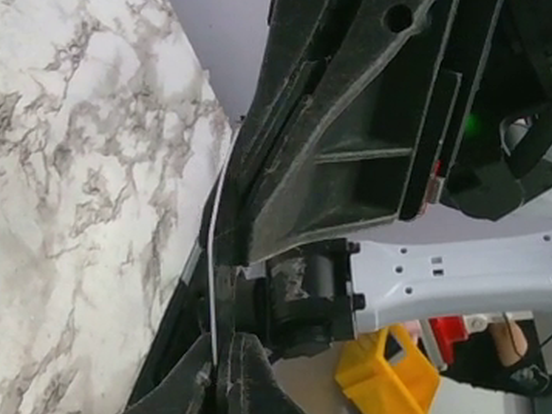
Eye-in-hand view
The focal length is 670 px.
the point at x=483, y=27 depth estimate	21.8 cm.
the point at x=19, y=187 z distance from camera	42.4 cm.
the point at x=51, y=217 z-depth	44.7 cm.
